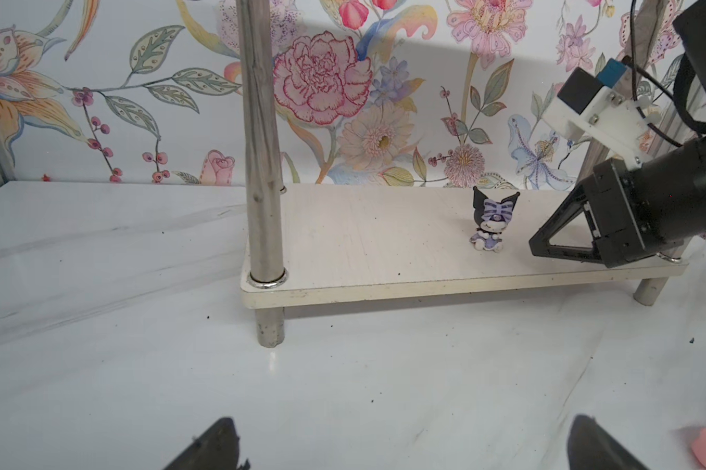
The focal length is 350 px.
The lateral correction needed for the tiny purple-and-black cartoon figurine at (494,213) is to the right.
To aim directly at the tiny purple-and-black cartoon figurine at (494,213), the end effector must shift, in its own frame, down.
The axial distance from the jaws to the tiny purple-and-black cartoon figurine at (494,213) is 26.7 centimeters.
